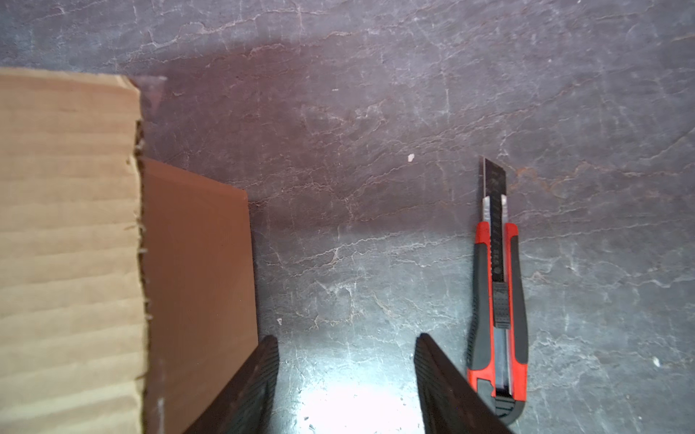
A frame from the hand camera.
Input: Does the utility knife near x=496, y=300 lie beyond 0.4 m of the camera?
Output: no
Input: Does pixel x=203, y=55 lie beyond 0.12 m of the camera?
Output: yes
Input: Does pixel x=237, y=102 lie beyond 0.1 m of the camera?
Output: yes
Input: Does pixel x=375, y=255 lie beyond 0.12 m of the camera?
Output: yes
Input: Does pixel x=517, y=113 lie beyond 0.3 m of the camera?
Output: no
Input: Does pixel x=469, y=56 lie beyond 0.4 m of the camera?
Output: no
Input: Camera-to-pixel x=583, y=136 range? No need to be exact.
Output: 0.21 m
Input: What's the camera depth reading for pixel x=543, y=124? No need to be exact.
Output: 0.22 m
